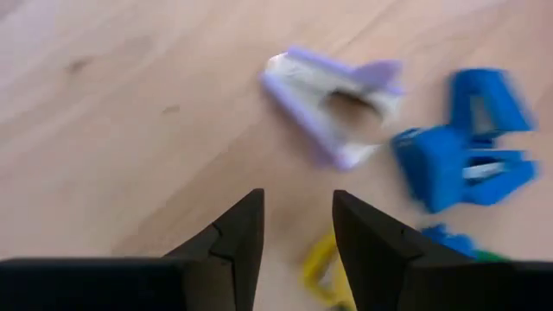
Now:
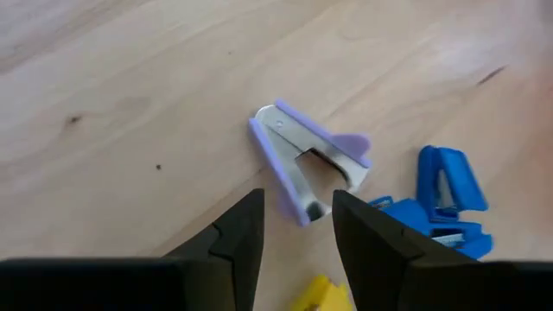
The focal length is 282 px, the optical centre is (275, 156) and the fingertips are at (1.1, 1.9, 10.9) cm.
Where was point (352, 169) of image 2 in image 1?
[381, 102]
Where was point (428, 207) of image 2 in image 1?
[464, 134]
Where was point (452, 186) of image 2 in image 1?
[492, 108]
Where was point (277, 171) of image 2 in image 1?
[299, 119]
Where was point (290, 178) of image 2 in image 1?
[315, 123]
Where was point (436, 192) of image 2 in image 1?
[473, 117]
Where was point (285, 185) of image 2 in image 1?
[310, 130]
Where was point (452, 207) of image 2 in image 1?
[492, 132]
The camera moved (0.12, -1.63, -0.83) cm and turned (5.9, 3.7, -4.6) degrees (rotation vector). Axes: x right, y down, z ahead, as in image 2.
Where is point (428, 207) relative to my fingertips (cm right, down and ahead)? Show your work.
Same point in image 1: (464, 134)
Lens distortion: small
Without the rotation = (464, 134) rotated by (-5.9, -3.7, 4.6) degrees = (439, 177)
Parallax in y = 177 - 207 = -30 px
Pixels from centre = 177 - 156 = 21 px
Depth = (focal length * move down - pixels from centre * move ahead) / parallax = (282 * (-1.63) - 21 * (-0.83)) / (-30) = (-459.66 - (-17.43)) / (-30) = -442.23 / (-30) = 14.7 cm
Right of the camera = (x - centre x) * depth / focal length = (428 - 275) * 14.7 / 282 = 8.0 cm
Down from the camera = (y - centre y) * depth / focal length = (207 - 156) * 14.7 / 282 = 2.7 cm
Offset = (right, down, depth) - fingertips = (8.0, 2.7, 14.7) - (1.1, 1.9, 10.9) = (6.9, 0.8, 3.8) cm
If I closed now, would that point be between the fingertips? no
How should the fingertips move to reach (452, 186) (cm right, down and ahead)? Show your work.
Same point in image 1: (492, 108)
Lens distortion: small
Without the rotation = (492, 108) rotated by (-5.9, -3.7, 4.6) degrees = (464, 155)
Parallax in y = 155 - 186 = -31 px
Pixels from centre = 155 - 156 = -1 px
Depth = (focal length * move down - pixels from centre * move ahead) / parallax = (282 * (-1.63) - (-1) * (-0.83)) / (-31) = (-459.66 - 0.83) / (-31) = -460.49 / (-31) = 14.9 cm
Right of the camera = (x - centre x) * depth / focal length = (452 - 275) * 14.9 / 282 = 9.4 cm
Down from the camera = (y - centre y) * depth / focal length = (186 - 156) * 14.9 / 282 = 1.6 cm
Offset = (right, down, depth) - fingertips = (9.4, 1.6, 14.9) - (1.1, 1.9, 10.9) = (8.3, -0.3, 4.0) cm
If I closed now, would that point be between the fingertips? no
